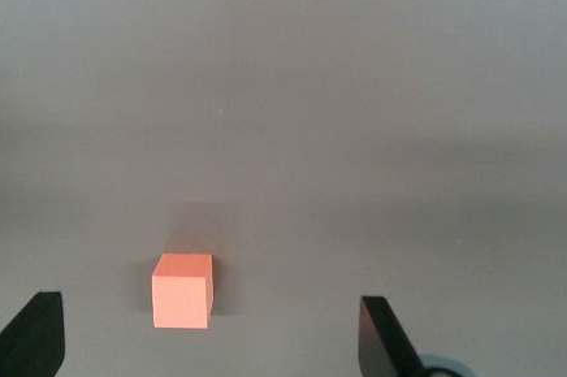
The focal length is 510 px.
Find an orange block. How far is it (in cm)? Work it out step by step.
Pixel: (181, 282)
Edges: (182, 254), (182, 328)
Size in pixels = 328 - 254 = 74 px
Real size ≈ 8.2 cm
Distance from the camera = focal length × real size / size in pixels = 510 × 8.2 / 74 = 56.5 cm
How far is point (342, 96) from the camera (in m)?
0.56
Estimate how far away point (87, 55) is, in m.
0.56
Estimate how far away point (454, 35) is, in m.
0.55
